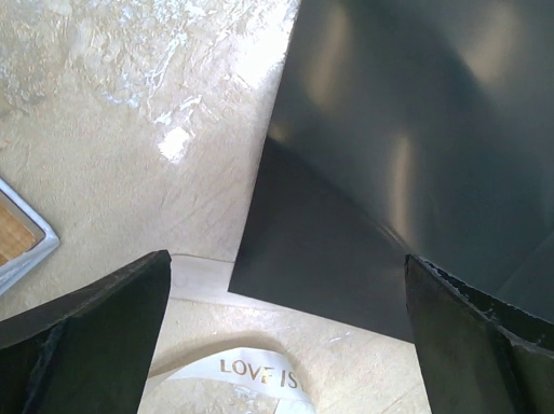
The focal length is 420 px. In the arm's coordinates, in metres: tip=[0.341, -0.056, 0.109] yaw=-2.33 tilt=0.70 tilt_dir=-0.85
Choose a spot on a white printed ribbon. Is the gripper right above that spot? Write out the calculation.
White printed ribbon: at (265, 372)
Spot straight below the gripper: (278, 212)
Gap right in the image ≈ -0.008 m
Gap up in the image ≈ -0.092 m
Image right, in the arm's axes = (cos(yaw), sin(yaw)) = (cos(-2.33), sin(-2.33)) = (-0.688, -0.725)
Image up, in the arm's axes = (-sin(yaw), cos(yaw)) = (0.725, -0.688)
Move = gap right × image right + gap up × image up = -0.008 × (-0.688, -0.725) + (-0.092) × (0.725, -0.688) = (-0.061, 0.069) m
Goal = tip + move = (0.341, -0.056) + (-0.061, 0.069) = (0.280, 0.013) m
Length of the move = √((-0.061)² + 0.069²) = 0.092 m
Lined up (within 0.02 m)? 0.092 ≥ 0.02, so no
